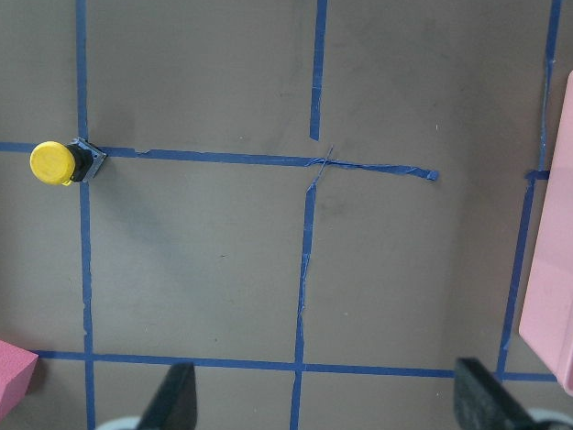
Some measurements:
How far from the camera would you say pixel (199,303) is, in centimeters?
47.8 centimeters

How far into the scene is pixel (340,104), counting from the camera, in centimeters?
44.0 centimeters

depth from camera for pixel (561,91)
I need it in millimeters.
436 millimeters

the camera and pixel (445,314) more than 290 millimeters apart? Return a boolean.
true

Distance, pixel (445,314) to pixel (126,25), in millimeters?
458 millimeters

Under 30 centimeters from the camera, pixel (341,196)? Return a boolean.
false

